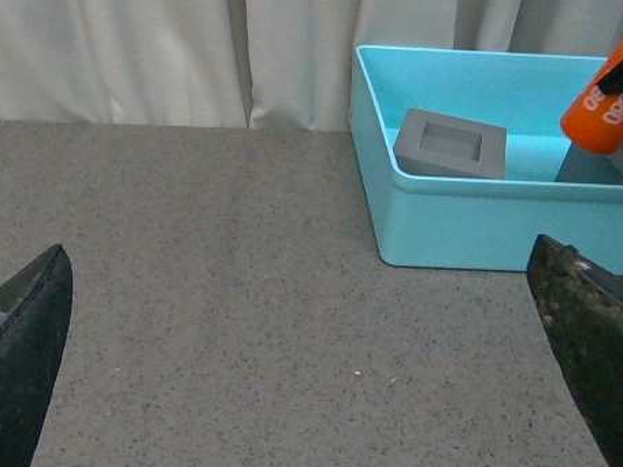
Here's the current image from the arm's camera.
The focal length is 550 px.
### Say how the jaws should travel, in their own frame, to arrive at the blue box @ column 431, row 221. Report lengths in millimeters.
right by 139mm, down by 190mm and forward by 266mm

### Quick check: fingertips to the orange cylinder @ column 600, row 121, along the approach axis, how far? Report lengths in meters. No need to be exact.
0.30m

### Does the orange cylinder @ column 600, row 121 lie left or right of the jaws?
right

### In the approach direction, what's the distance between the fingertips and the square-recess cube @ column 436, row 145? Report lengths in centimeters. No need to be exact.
35cm

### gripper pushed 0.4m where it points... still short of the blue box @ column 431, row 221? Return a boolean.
false

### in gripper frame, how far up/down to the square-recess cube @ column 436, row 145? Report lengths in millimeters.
down by 166mm

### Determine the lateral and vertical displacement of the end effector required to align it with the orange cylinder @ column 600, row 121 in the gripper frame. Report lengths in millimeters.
right by 270mm and down by 119mm

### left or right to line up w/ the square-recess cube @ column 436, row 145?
right

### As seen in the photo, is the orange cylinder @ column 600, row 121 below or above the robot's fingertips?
above

